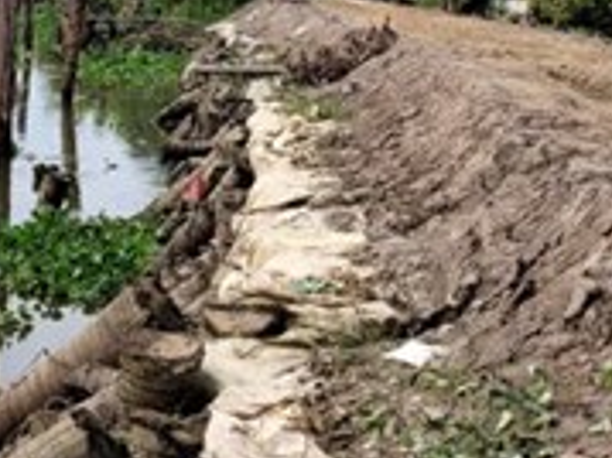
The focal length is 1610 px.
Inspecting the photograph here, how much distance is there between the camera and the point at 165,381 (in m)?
6.47

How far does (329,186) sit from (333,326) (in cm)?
369

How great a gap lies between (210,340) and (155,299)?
0.48 metres

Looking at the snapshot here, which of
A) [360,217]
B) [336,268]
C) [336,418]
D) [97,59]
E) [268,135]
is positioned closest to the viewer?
[336,418]

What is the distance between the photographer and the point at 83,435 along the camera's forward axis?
21.6 feet

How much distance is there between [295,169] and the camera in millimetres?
11578

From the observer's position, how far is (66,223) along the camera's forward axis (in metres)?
15.4

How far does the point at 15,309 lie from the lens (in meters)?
13.3

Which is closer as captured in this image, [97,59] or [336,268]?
[336,268]

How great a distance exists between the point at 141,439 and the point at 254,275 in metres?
1.82

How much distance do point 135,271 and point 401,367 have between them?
25.1 feet

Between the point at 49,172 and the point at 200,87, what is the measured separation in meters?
5.43

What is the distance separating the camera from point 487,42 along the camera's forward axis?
20.8 meters

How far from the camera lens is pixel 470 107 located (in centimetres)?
1147

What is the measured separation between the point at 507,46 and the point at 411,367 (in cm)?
1438

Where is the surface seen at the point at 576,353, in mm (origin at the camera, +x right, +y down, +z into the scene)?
(992, 459, 5956)

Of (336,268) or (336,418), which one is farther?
(336,268)

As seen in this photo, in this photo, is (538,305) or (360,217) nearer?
(538,305)

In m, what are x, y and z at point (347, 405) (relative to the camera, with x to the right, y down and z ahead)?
(0.15, 0.66, 6.08)

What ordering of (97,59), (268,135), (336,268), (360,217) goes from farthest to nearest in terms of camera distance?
(97,59) > (268,135) > (360,217) > (336,268)

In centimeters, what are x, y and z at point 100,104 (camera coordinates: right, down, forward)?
(-406, -247, 3161)

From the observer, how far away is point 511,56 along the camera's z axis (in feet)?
58.5

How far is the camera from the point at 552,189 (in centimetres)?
818
